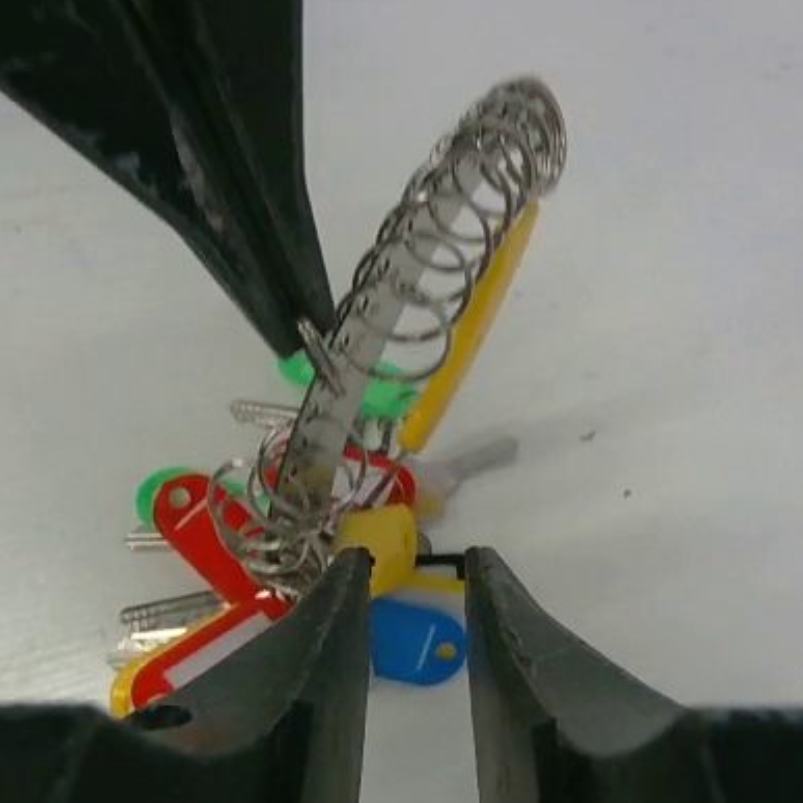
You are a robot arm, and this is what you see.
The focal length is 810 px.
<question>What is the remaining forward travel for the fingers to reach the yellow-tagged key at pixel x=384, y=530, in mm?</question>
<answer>about 43 mm</answer>
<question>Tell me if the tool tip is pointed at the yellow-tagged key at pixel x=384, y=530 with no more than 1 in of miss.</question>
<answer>no</answer>
